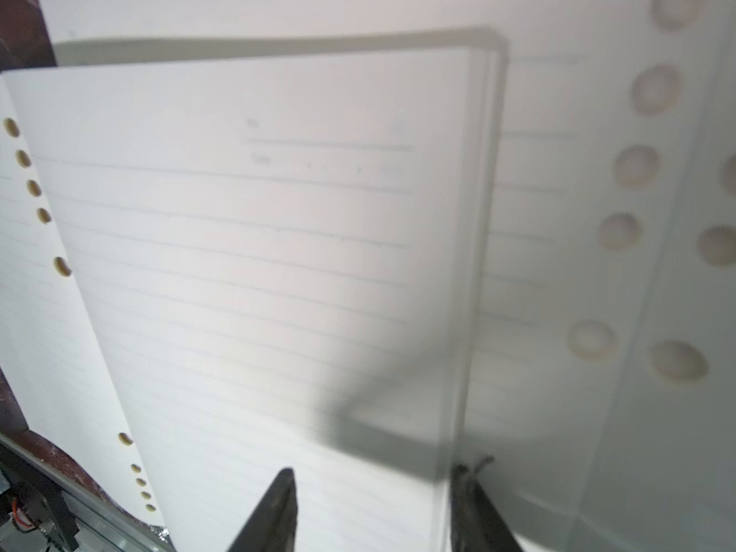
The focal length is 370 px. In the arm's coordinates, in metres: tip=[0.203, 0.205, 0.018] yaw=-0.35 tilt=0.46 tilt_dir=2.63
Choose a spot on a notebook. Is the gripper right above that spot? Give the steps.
Notebook: at (209, 231)
Going straight down, the gripper lands at: (385, 465)
Offset right in the image ~ -0.046 m
Offset up in the image ~ 0.058 m
Image right, in the arm's axes = (cos(yaw), sin(yaw)) = (cos(-0.35), sin(-0.35)) = (0.939, -0.343)
Image up, in the arm's axes = (-sin(yaw), cos(yaw)) = (0.343, 0.939)
Move = offset right * image right + offset up * image up = -0.046 * (0.939, -0.343) + 0.058 * (0.343, 0.939) = (-0.023, 0.070) m
Goal = tip + move = (0.203, 0.205) + (-0.023, 0.070) = (0.180, 0.275) m
Distance to move = sqrt((-0.023)**2 + 0.070**2) = 0.074 m
Lined up (within 0.02 m)? 0.074 >= 0.02, so no
